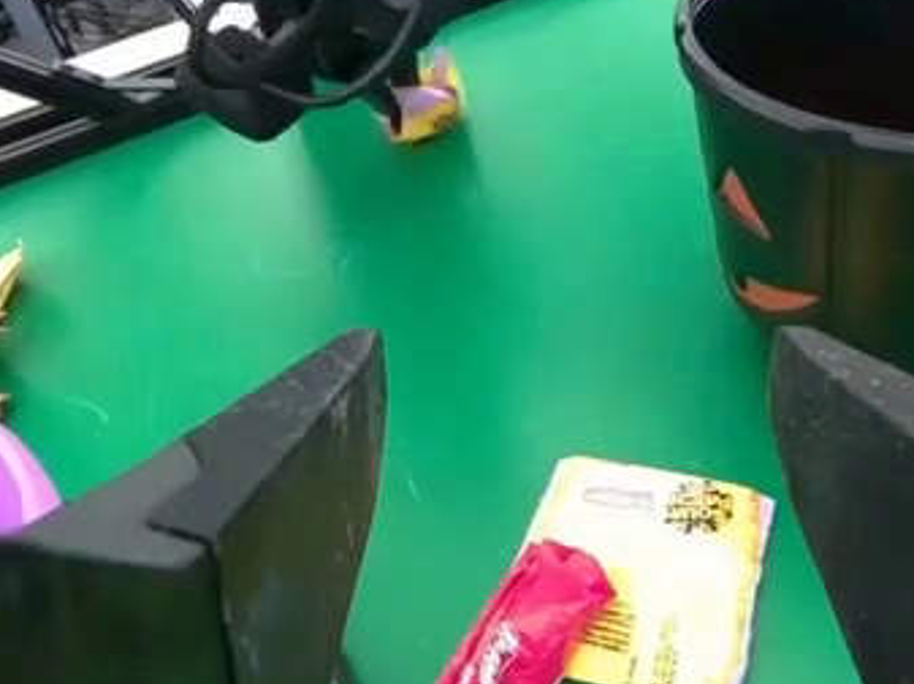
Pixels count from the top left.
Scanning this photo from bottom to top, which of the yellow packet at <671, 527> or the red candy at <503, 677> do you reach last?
the yellow packet
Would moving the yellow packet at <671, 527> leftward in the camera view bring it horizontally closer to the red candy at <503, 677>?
yes
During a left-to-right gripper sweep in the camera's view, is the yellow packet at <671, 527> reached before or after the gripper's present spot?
after
